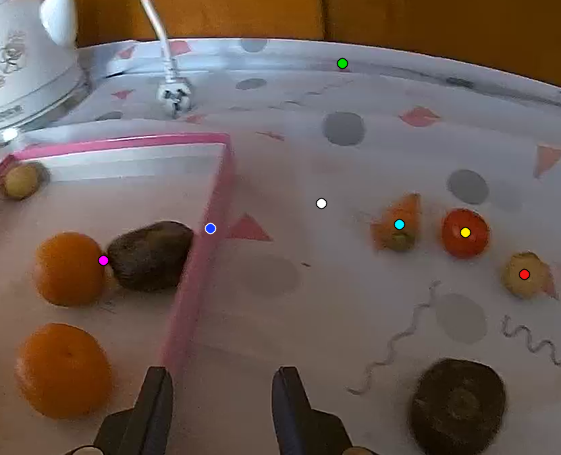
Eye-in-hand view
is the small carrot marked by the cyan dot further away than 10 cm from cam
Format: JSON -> {"result": true}
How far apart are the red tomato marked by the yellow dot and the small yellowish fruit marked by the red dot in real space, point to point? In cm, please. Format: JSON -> {"result_cm": 4.2}
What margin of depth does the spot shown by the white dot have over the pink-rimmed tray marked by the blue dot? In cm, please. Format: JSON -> {"result_cm": 4.6}
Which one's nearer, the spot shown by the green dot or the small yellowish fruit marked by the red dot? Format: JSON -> {"result": "small yellowish fruit marked by the red dot"}
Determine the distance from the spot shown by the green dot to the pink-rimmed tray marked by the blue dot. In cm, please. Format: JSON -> {"result_cm": 28.1}
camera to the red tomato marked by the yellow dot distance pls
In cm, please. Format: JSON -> {"result_cm": 21.9}
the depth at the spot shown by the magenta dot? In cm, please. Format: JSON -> {"result_cm": 19.4}
